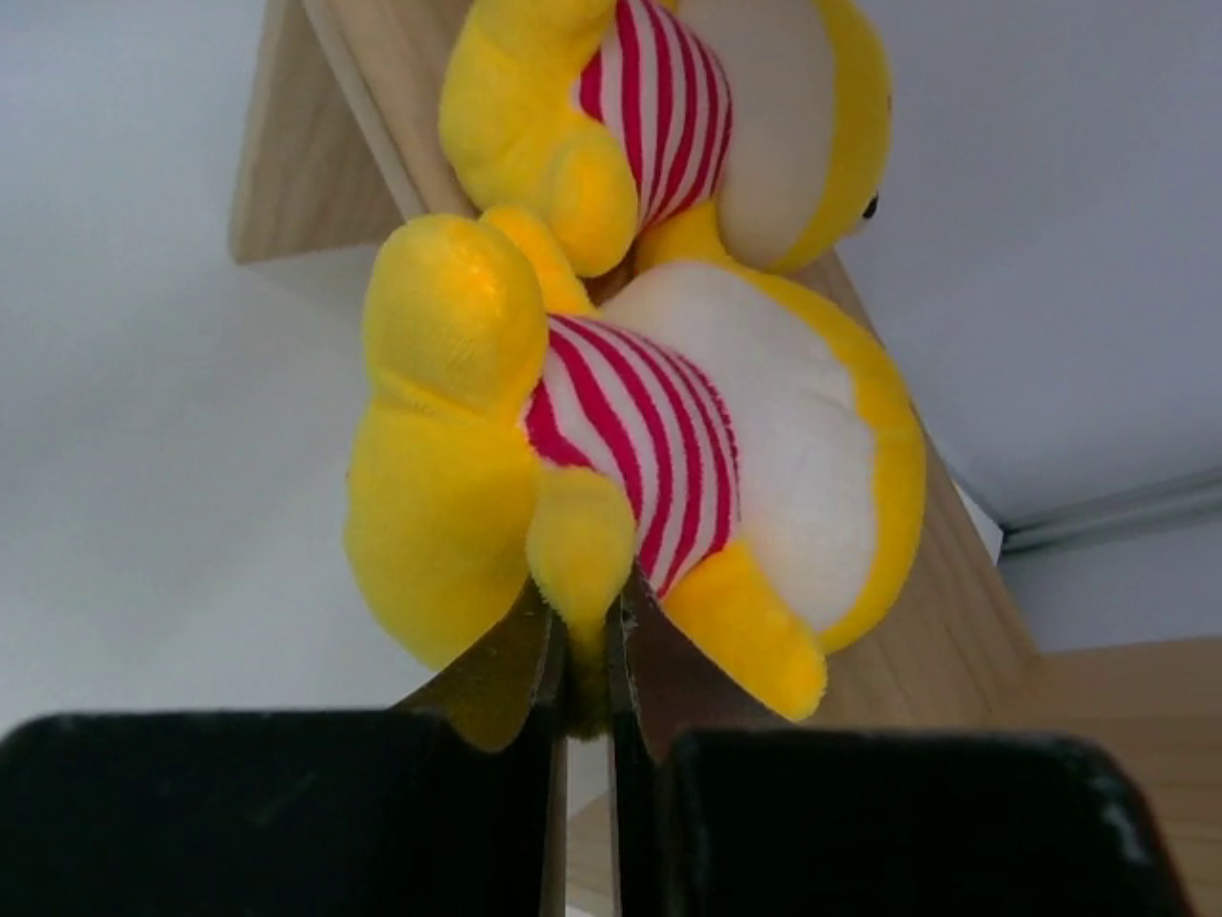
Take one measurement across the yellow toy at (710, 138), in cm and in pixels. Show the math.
Actual span ≈ 15.8 cm
Endpoints: (442, 138), (888, 138)
Apparent span = 888 − 442 = 446 px
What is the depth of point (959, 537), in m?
0.34
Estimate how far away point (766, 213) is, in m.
0.26
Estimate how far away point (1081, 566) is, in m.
0.69
